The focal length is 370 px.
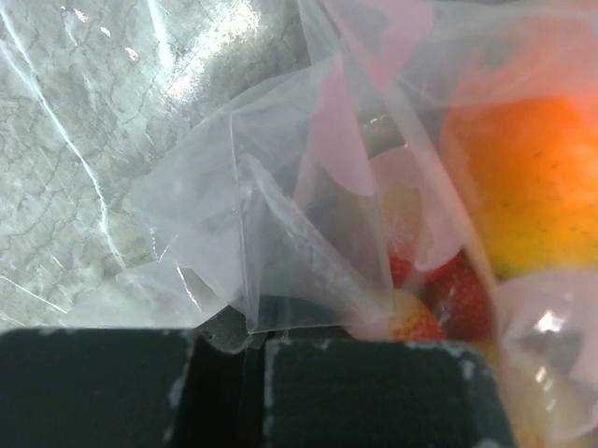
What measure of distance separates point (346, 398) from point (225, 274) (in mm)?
123

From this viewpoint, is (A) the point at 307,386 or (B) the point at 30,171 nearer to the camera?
(A) the point at 307,386

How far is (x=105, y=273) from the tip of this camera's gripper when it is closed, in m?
0.077

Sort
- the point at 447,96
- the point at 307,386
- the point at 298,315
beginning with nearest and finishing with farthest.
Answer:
the point at 307,386 < the point at 298,315 < the point at 447,96

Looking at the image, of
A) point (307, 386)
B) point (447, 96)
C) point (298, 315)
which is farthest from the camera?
point (447, 96)

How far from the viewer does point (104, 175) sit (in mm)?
131

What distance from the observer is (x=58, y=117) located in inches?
4.72

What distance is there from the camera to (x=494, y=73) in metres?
0.107

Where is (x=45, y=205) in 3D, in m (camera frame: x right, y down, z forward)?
(-0.096, -0.008, 0.137)

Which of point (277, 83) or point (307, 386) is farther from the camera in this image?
point (277, 83)

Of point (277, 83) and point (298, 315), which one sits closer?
point (298, 315)

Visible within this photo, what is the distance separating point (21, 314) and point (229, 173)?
12.7 cm

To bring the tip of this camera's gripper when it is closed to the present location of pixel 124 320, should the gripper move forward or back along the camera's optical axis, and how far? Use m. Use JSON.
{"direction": "forward", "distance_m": 0.019}

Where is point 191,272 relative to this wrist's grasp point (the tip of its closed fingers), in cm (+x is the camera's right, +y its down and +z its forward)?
(-3.8, 0.1, 0.1)

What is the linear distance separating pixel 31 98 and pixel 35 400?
122 mm

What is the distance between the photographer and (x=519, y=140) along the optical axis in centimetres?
10.1

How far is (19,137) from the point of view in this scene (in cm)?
12.4

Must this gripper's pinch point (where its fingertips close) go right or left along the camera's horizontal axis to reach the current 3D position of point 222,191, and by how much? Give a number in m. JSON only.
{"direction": "left", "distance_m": 0.021}

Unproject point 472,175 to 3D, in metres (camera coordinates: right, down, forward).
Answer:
(0.053, -0.016, 0.111)

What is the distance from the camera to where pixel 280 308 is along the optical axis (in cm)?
9.5

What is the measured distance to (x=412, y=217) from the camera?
120 mm

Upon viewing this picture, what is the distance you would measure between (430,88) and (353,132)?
0.026m

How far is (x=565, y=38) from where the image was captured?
0.101 metres

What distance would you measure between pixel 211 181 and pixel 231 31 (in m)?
0.048

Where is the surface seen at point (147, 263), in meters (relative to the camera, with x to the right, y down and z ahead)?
(-0.063, 0.016, 0.152)

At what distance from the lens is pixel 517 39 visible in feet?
0.336

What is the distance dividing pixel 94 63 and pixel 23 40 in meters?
0.020
